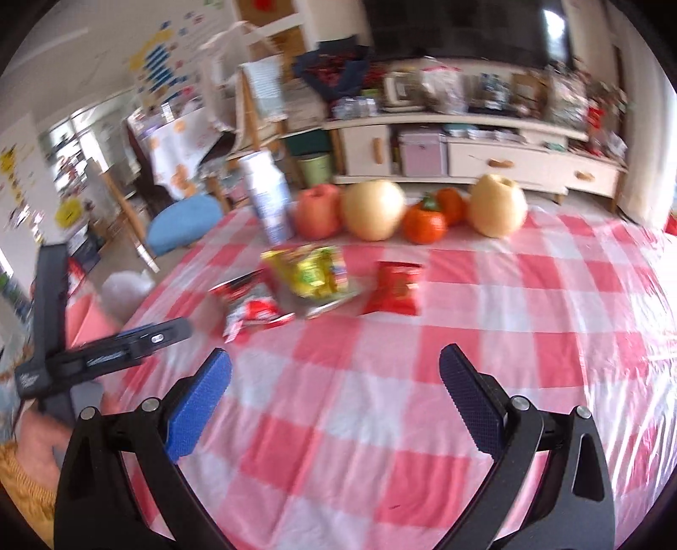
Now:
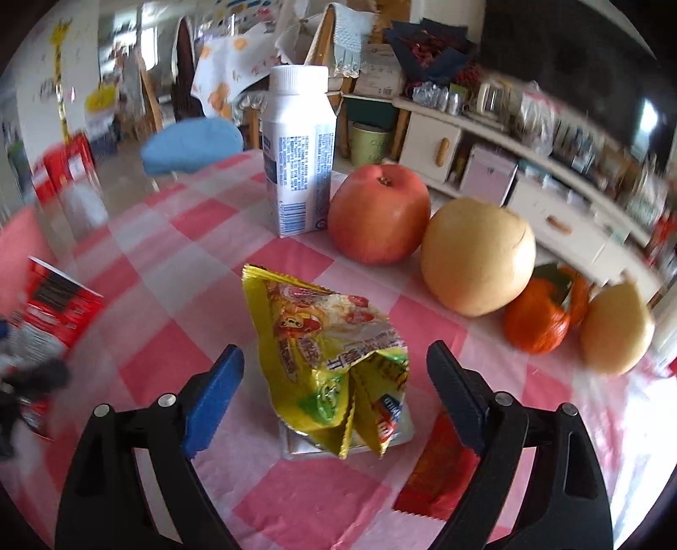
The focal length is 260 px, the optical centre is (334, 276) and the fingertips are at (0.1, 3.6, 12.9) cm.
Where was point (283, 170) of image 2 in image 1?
[266, 210]
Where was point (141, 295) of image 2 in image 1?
[210, 299]
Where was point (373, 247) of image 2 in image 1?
[321, 229]
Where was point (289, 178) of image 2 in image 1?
[269, 213]
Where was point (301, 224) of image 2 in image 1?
[284, 234]
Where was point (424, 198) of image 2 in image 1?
[334, 194]
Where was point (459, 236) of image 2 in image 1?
[353, 202]
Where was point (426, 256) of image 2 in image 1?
[346, 222]
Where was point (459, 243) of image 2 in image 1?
[354, 206]
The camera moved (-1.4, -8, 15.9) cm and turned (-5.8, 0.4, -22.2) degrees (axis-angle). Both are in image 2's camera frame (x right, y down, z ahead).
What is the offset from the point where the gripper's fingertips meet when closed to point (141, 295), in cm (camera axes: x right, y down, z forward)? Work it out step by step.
Same point in image 1: (210, 299)
Lens distortion: too large to triangulate
Depth by eye ~ 15.8 cm
Right of the camera ~ -14.7 cm
Down from the camera ~ 1.4 cm
From the fingertips = (right, down, depth) - fingertips = (-14.7, 1.4, 15.8) - (0.1, 3.6, 12.9) = (-14.8, -2.2, 2.9) cm
If I closed now, would that point be between the fingertips? no
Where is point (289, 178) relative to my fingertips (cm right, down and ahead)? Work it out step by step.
Same point in image 1: (269, 213)
Lens distortion: too large to triangulate
Depth by eye ~ 17.3 cm
Right of the camera ~ -3.2 cm
Down from the camera ~ -6.9 cm
From the fingertips = (right, down, depth) - fingertips = (-3.2, -6.9, 17.3) - (0.1, 3.6, 12.9) = (-3.3, -10.5, 4.4) cm
If I closed now, would that point be between the fingertips? no
